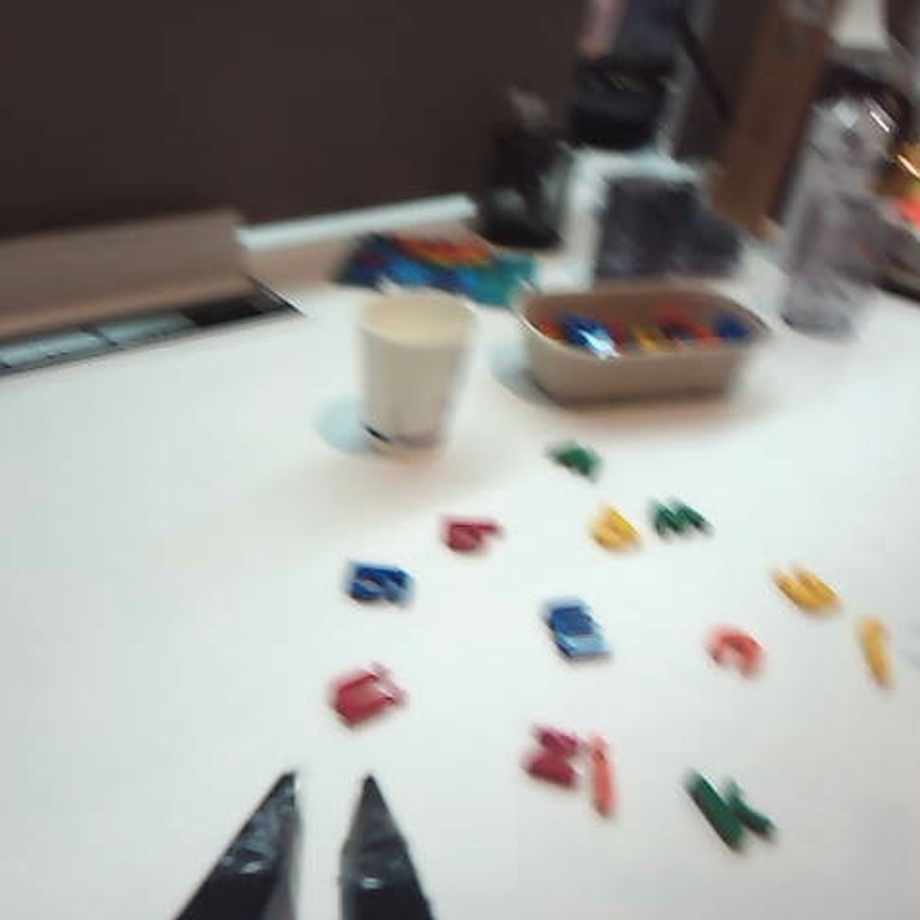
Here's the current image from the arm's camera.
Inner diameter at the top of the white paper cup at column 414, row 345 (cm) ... 6
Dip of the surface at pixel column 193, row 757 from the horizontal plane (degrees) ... 0
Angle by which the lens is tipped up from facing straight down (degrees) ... 57
